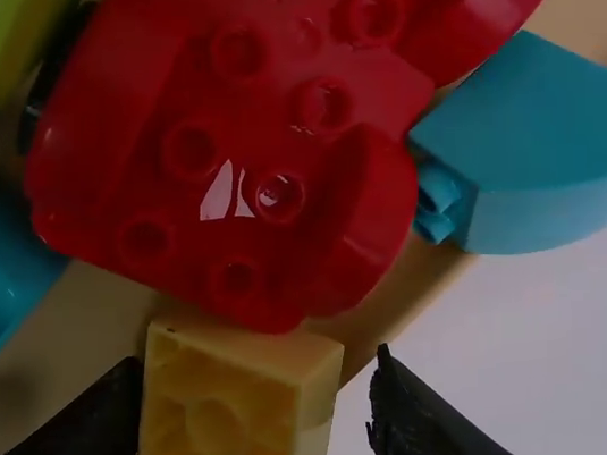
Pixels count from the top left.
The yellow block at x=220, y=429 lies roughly 22 mm from the fingertips.
